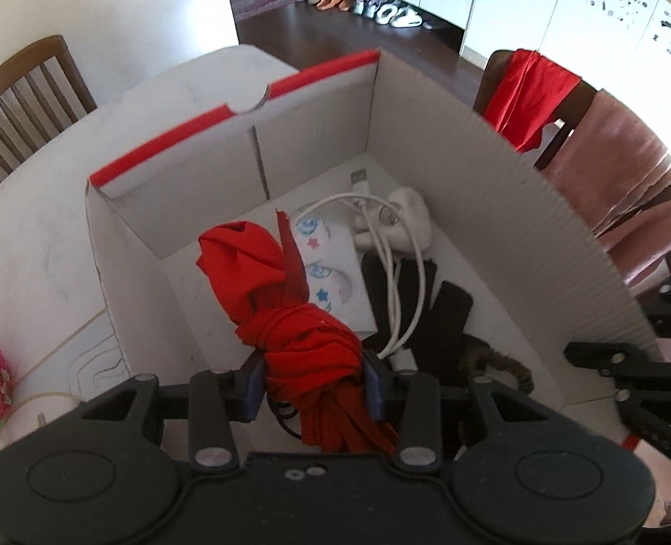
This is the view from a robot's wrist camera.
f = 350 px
more distant: point [52, 400] or point [580, 140]: Point [580, 140]
point [42, 364] depth from viewpoint: 21.1 cm
far object point [339, 267] vs point [299, 502]: Point [339, 267]
closest between point [575, 189] and point [248, 107]: Point [248, 107]
